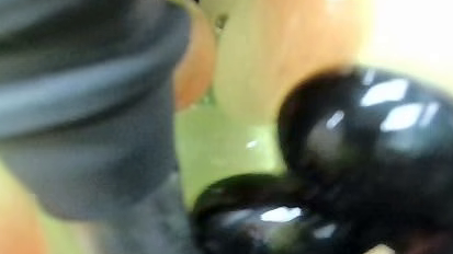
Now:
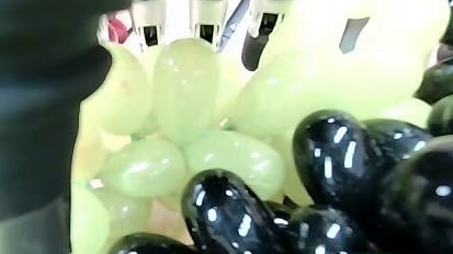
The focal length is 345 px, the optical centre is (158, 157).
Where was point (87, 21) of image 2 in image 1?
on the gripper
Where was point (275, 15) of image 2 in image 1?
out of view
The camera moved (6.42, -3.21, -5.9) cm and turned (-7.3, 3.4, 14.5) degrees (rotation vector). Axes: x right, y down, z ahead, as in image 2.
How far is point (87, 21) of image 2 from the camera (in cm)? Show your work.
Match in image 1: it moves with the camera, so can't triangulate
Depth by eye ≈ 5.3 cm
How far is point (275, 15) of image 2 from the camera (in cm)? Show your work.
Match in image 1: out of view, so can't triangulate
Depth by eye ≈ 12.0 cm
